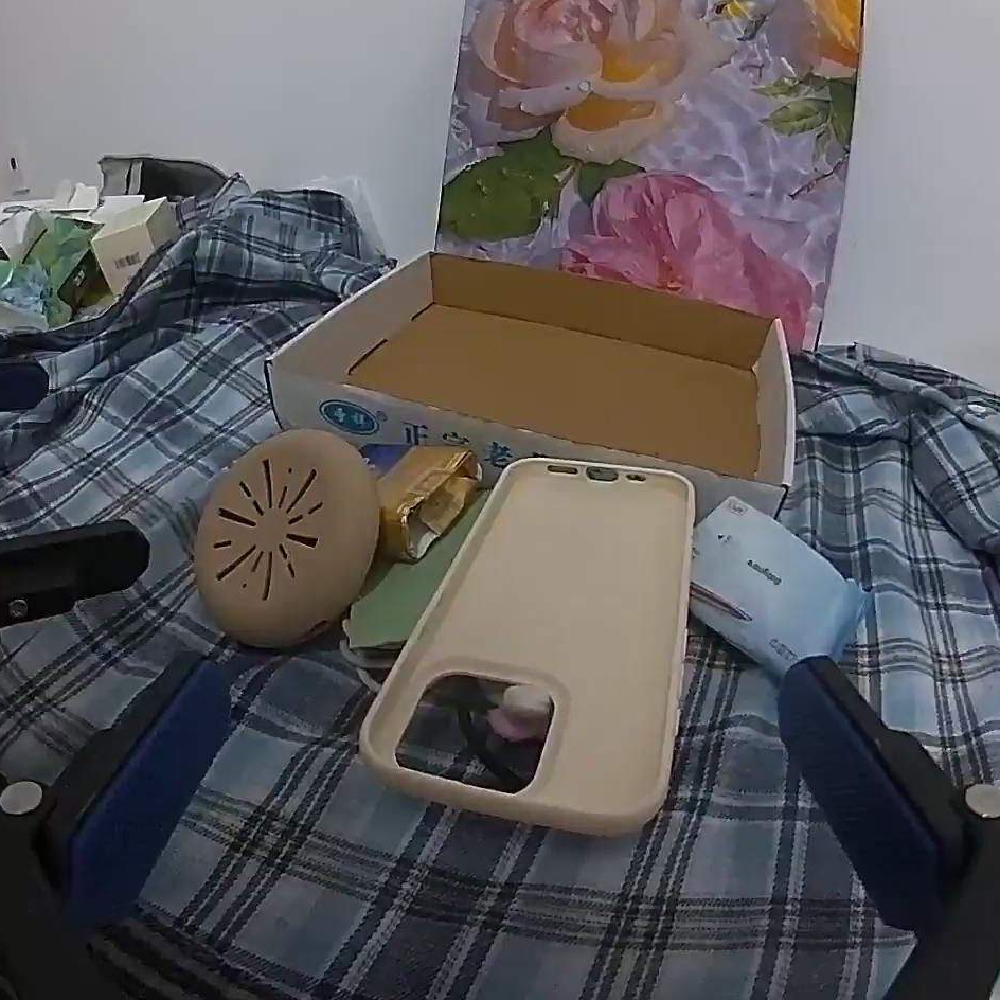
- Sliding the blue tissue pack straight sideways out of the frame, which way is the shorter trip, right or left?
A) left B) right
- B
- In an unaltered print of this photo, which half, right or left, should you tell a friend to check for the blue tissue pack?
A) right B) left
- A
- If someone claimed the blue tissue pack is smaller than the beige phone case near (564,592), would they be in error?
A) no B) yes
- A
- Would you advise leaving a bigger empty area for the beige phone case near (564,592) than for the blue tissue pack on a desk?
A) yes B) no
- A
